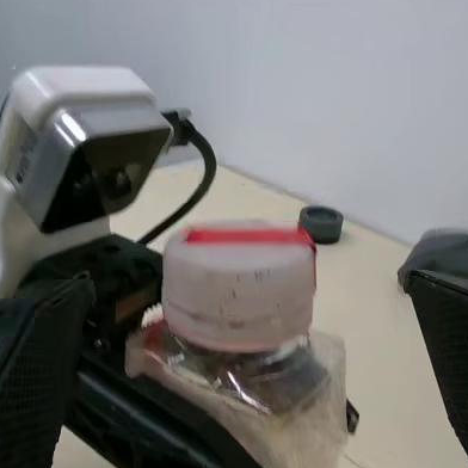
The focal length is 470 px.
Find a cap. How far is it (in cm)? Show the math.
Position in the image: (238, 279)
Edge pixels: (163, 283), (315, 289)
Span in pixels = √((315 − 163)² + (289 − 283)²) = 152 px
Physical span ≈ 3.5 cm
Distance from the camera = focal length × physical span ÷ span in pixels = 470 × 3.5 ÷ 152 = 10.8 cm
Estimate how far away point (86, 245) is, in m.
0.17
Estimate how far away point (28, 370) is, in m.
0.07
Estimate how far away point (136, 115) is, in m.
0.14
